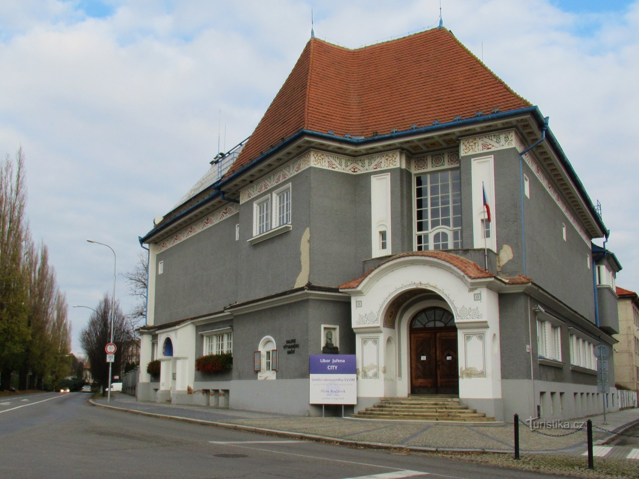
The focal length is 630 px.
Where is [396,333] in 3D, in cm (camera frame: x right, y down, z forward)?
(250, 307, 2054)

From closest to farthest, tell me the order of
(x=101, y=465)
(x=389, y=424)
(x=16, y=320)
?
(x=101, y=465)
(x=389, y=424)
(x=16, y=320)

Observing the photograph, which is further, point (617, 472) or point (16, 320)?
point (16, 320)

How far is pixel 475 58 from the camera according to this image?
72.9 feet

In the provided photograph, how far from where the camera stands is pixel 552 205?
2462 cm

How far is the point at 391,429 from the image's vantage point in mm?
15366

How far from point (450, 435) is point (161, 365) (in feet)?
63.1

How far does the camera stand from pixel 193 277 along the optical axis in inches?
1231

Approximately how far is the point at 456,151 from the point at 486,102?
72.7 inches

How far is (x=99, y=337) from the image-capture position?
195ft

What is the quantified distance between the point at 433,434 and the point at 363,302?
618cm

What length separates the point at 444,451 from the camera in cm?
1198

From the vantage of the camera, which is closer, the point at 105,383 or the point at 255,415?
the point at 255,415

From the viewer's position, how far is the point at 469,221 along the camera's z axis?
64.8 ft

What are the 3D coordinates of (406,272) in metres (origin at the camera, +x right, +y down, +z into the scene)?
(2.64, 1.00, 19.15)

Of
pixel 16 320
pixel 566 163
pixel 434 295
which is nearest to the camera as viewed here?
pixel 434 295

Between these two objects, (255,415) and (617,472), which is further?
(255,415)

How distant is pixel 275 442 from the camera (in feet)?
43.4

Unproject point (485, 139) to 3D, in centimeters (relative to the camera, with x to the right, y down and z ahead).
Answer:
(521, -316, 1992)

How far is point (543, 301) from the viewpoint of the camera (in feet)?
66.3

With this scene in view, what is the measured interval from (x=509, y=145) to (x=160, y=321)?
2266 centimetres

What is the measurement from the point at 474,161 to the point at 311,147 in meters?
5.38

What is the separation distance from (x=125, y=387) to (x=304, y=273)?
1617 inches
